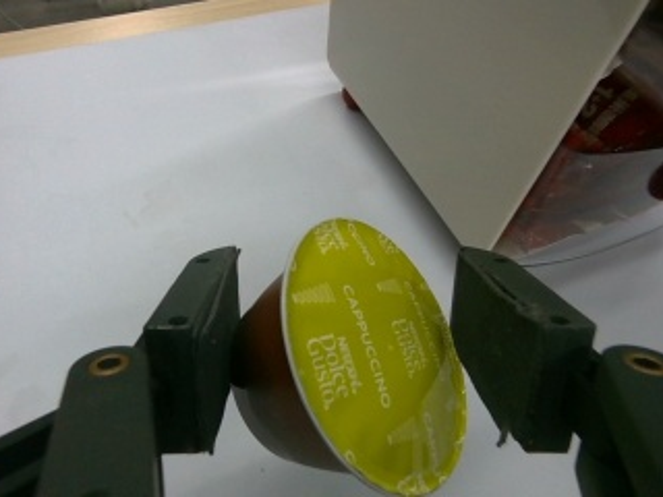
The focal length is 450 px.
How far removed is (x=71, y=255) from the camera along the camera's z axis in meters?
0.191

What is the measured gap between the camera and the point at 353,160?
24.1 centimetres

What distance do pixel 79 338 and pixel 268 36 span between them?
9.49 inches

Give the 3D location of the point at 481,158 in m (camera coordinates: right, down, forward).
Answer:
(0.052, -0.031, 0.159)

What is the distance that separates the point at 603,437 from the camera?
0.067 meters

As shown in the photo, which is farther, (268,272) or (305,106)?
(305,106)

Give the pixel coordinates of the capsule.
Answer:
(359, 351)

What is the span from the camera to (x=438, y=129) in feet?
0.587

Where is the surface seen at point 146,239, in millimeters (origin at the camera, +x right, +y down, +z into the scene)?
(-84, -4, 200)

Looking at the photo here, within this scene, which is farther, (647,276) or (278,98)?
(278,98)

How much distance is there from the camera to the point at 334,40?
0.791ft

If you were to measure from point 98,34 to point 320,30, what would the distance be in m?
0.166

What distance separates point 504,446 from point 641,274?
4.37 inches

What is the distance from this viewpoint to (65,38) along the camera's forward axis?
1.054 feet

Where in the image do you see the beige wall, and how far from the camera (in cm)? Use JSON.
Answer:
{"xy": [471, 94], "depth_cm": 15.5}

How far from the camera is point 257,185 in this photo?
0.225 m

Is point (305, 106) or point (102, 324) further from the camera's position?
point (305, 106)

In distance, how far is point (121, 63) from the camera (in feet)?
0.928

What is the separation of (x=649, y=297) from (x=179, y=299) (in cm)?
20.8
